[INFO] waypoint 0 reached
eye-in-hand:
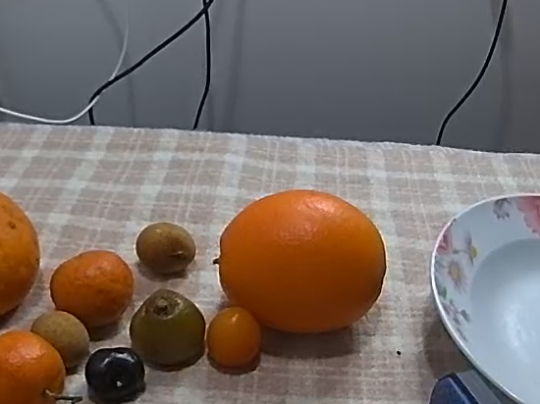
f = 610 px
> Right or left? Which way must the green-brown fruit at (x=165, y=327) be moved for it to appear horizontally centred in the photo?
right
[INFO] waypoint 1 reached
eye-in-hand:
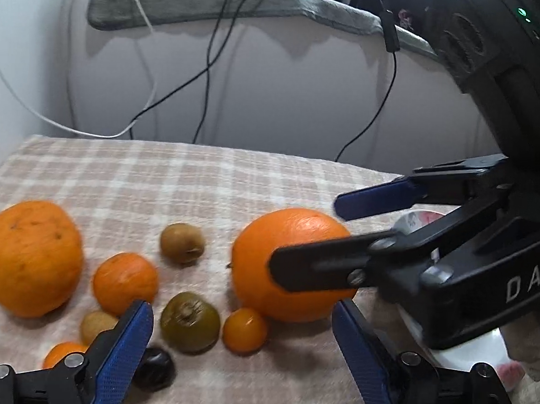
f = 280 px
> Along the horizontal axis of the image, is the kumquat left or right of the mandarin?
right
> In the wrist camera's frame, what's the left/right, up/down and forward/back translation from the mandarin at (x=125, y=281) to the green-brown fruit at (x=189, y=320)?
right 3.5 cm, then down 1.8 cm, then back 0.4 cm
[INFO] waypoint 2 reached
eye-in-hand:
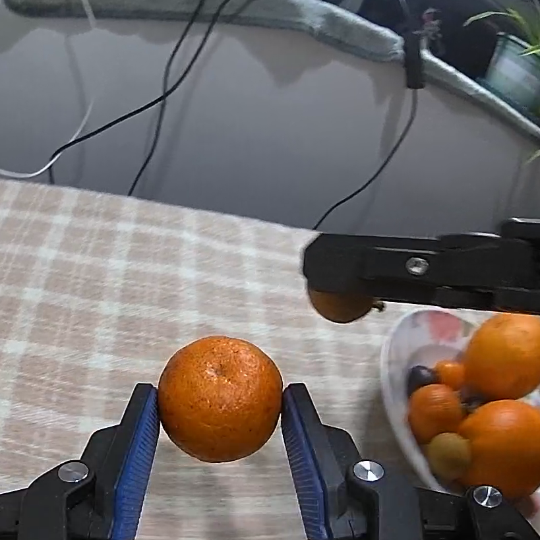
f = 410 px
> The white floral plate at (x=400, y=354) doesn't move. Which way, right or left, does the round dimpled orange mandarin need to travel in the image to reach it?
right
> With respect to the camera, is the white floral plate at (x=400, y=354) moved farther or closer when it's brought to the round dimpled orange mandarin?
closer
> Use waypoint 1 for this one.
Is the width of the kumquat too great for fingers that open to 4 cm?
no
